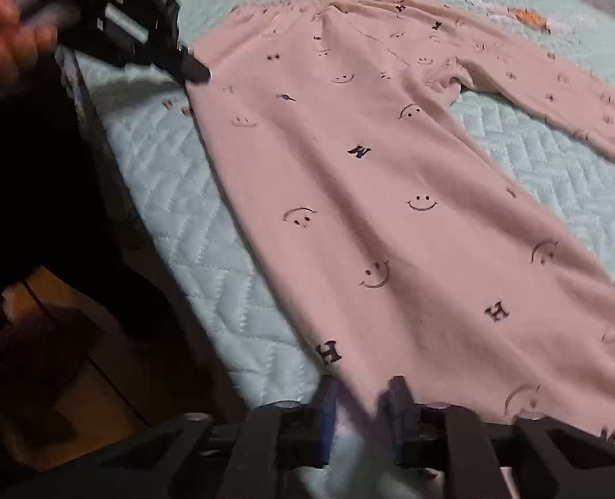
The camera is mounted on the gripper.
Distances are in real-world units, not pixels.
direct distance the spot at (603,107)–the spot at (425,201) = 26.5 cm.
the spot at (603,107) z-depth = 32.1 cm.
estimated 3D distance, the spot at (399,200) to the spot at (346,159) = 4.1 cm.
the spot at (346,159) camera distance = 23.7 cm.
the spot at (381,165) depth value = 23.6 cm.
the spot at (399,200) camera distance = 21.7 cm.
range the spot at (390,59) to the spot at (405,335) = 25.5 cm.
